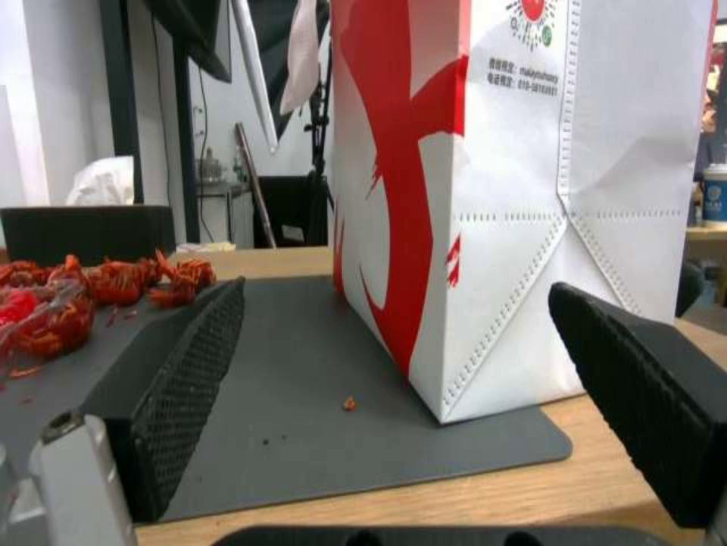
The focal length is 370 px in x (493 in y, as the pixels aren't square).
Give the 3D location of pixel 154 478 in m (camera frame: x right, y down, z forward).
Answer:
(-0.042, 0.031, 0.073)

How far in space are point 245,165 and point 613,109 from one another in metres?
2.447

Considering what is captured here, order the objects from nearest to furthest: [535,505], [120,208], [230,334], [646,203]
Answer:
[230,334] → [535,505] → [646,203] → [120,208]

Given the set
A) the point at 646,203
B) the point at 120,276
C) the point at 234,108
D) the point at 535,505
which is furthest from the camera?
the point at 234,108

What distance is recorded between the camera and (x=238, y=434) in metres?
0.219

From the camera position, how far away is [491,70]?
0.194 m

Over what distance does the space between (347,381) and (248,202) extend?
230.5 centimetres

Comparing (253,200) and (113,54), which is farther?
(253,200)

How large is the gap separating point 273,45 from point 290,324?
3.440 ft

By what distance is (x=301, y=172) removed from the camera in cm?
262.1

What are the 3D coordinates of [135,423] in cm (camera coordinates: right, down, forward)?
(-4.3, 2.1, 6.9)

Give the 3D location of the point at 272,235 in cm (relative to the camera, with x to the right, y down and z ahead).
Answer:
(-60.3, -18.8, 245.3)

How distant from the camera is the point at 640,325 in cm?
9.2

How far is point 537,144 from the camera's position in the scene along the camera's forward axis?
0.211 metres

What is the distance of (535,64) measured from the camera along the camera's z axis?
20.4cm

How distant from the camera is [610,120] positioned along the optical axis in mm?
224

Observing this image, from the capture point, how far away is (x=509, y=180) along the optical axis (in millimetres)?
207

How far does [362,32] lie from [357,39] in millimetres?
10

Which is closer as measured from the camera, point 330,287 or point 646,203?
point 646,203

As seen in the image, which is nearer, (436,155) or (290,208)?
(436,155)

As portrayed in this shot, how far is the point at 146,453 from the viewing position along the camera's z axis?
0.071 m

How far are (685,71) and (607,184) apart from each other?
73 mm
